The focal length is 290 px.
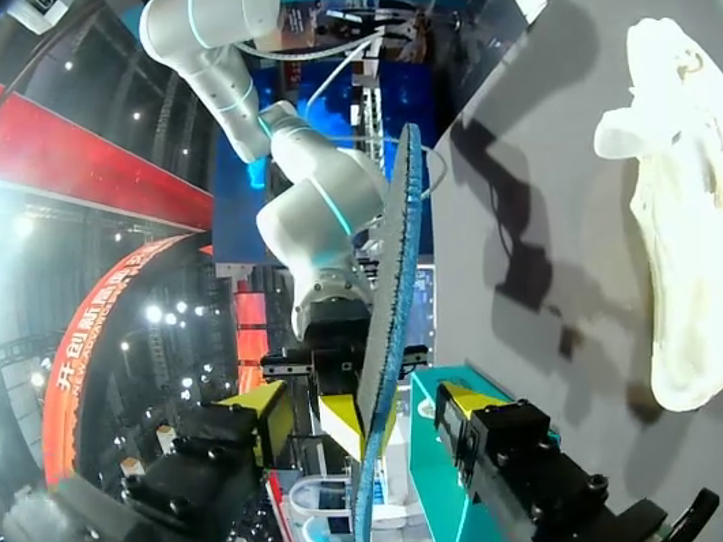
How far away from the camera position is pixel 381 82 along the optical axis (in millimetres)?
2272

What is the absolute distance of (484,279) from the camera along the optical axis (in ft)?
1.823

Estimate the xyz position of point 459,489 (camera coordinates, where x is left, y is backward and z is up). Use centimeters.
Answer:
(-22.6, -50.8, -51.7)

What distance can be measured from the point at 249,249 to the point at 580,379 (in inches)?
92.30

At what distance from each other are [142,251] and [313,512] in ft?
18.476

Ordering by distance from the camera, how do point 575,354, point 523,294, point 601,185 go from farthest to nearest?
point 523,294 → point 575,354 → point 601,185

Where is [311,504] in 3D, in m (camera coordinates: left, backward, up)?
(1.075, -4.253, -4.590)

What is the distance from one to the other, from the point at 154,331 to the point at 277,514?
4.689m

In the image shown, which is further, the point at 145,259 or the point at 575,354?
the point at 145,259

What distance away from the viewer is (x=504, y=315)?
1.553 ft

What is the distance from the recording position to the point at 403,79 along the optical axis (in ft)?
7.510

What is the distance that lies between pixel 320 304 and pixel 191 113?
6.257 m

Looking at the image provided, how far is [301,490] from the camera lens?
4671 millimetres

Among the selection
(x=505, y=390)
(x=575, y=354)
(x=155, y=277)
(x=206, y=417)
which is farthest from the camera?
(x=155, y=277)

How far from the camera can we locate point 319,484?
490.0 centimetres

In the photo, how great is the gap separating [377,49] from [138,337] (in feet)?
18.561

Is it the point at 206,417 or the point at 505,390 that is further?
the point at 505,390

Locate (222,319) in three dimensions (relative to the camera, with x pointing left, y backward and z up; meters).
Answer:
(3.133, -5.892, -1.057)

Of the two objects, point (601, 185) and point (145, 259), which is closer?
point (601, 185)

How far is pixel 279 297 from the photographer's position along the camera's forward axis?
594.3 centimetres

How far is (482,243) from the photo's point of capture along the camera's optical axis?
55.7cm

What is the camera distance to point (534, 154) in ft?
1.144

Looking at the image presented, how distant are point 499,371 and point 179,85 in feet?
20.847
